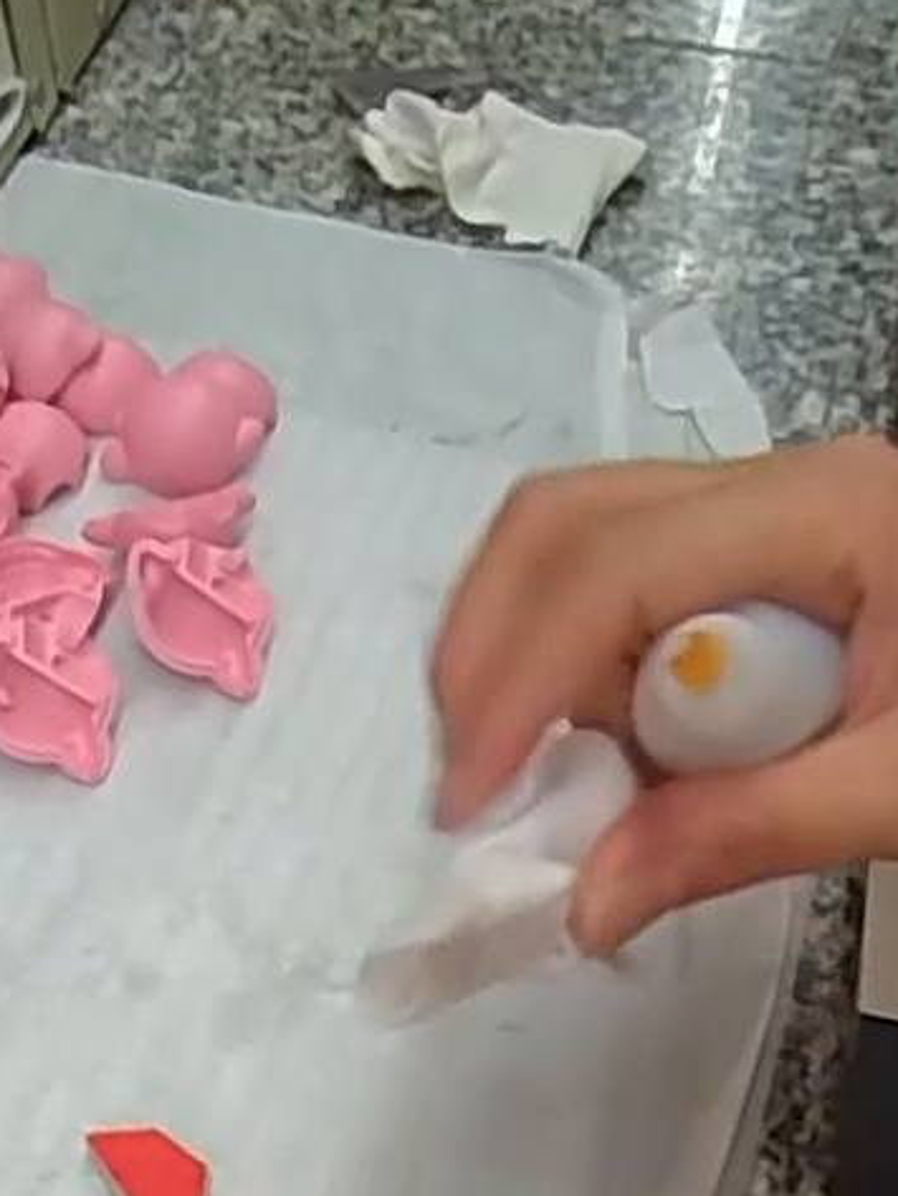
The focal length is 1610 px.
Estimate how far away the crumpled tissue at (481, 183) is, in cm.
44.7
